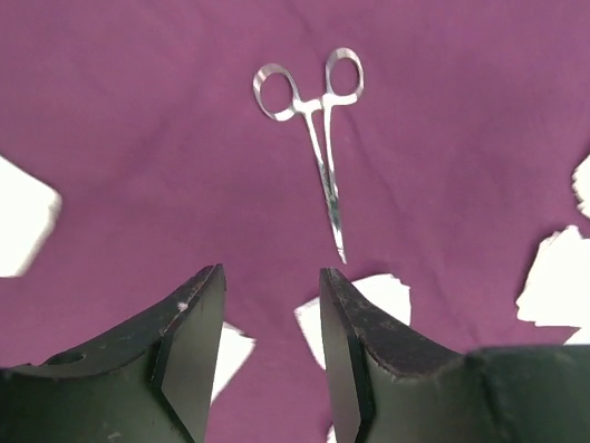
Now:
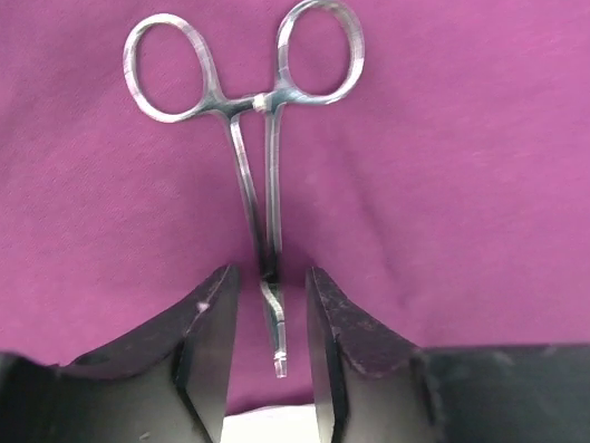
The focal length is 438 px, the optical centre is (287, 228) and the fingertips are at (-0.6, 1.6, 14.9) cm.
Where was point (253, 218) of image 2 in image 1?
[323, 175]
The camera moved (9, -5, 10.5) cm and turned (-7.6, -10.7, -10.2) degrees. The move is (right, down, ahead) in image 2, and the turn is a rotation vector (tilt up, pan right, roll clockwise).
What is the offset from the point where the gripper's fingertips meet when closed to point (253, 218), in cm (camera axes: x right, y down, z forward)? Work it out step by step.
In image 1: (323, 175)
Lens distortion: small
Corrected for the turn = (323, 175) rotated by (7.6, 10.7, 10.2) degrees = (424, 127)
Shift in x = 424 - 253 = 171 px
Pixels from centre = 424 - 287 = 137 px
Depth = (focal length * move right - pixels from centre * move ahead) / shift = (438 * 9 - 137 * 10.5) / 171 = (3942 - 1438.5) / 171 = 2503.5 / 171 = 14.6 cm
Right of the camera = (x - centre x) * depth / focal length = (253 - 287) * 14.6 / 438 = -1.1 cm
Down from the camera = (y - centre y) * depth / focal length = (218 - 228) * 14.6 / 438 = -0.3 cm
Offset = (right, down, depth) - fingertips = (-1.1, -0.3, 14.6) - (-0.6, 1.6, 14.9) = (-0.5, -1.9, -0.3) cm
Would closing now pinch that exact spot? maybe
